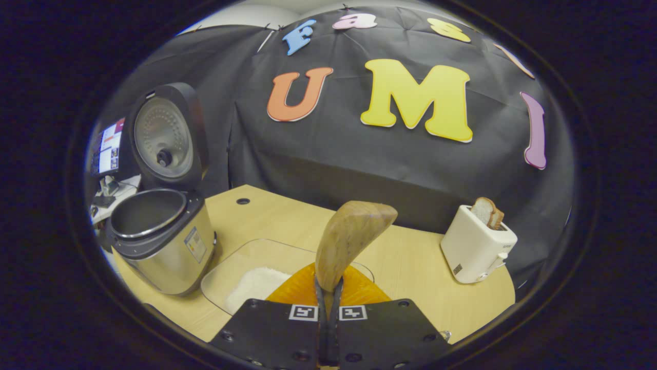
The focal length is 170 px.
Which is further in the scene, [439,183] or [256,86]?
[256,86]

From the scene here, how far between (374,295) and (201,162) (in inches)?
13.32

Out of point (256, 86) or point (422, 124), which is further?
point (256, 86)

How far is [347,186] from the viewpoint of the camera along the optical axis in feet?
1.940

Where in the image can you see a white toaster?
(477, 247)

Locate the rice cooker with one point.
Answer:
(165, 241)

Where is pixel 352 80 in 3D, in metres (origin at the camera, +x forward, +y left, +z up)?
(0.461, -0.096, 0.494)

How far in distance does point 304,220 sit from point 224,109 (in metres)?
0.946

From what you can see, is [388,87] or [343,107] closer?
[388,87]

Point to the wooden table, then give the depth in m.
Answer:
[425, 288], 0.266 m

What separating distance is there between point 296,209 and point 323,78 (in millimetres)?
605

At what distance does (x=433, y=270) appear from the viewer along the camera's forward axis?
1.052ft

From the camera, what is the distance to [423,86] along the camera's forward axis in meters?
0.338

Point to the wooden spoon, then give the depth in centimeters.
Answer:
(350, 241), 9.0 centimeters

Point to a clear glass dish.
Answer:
[241, 266]

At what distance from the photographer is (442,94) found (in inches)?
12.33

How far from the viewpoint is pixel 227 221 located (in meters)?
0.447

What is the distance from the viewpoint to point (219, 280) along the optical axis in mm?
237

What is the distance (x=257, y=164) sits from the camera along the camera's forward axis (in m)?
0.799

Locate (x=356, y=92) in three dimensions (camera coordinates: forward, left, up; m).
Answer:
(0.471, -0.107, 0.427)

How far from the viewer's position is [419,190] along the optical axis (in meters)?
0.465

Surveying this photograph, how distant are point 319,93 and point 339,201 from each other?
49.6cm
